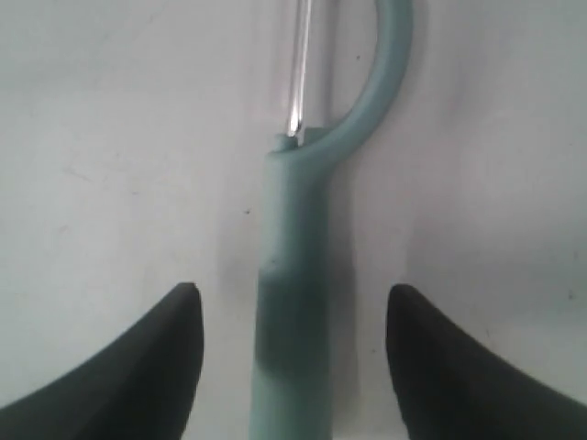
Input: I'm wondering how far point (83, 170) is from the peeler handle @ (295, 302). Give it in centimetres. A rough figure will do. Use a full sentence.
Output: The vector from the peeler handle @ (295, 302) to point (83, 170) has a length of 7cm.
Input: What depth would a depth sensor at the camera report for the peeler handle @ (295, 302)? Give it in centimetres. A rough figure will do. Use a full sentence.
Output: Seen from the camera, the peeler handle @ (295, 302) lies at a depth of 12cm.
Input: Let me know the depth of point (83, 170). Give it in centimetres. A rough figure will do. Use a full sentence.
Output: From the look of it, point (83, 170) is 13cm from the camera.
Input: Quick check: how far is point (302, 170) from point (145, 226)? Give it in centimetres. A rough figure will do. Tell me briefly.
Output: Measured in 3D, the distance from point (302, 170) to point (145, 226) is 5cm.
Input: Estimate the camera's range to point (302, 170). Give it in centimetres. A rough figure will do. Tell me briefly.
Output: Along the camera's viewing axis, point (302, 170) is 11cm out.
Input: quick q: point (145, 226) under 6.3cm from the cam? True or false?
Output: False.
